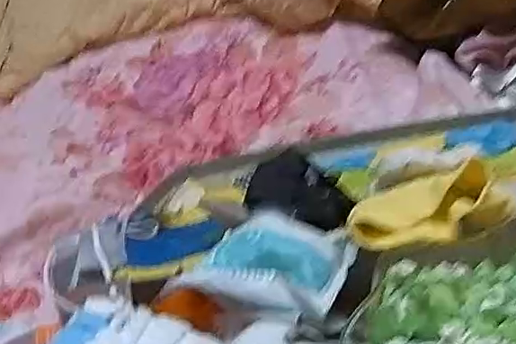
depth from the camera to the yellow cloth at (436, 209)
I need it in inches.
About 14 inches from the camera.
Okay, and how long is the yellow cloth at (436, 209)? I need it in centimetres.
Best guess, 9 centimetres.
